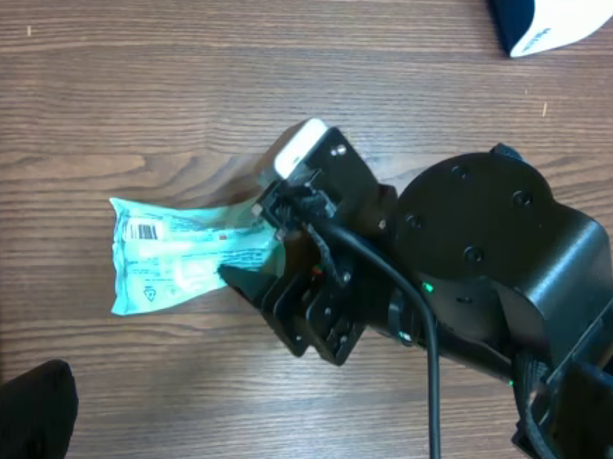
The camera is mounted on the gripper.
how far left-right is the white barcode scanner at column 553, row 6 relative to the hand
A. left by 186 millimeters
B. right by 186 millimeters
B
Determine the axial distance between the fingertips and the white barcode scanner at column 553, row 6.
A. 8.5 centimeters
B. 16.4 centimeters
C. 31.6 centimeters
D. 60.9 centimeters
C
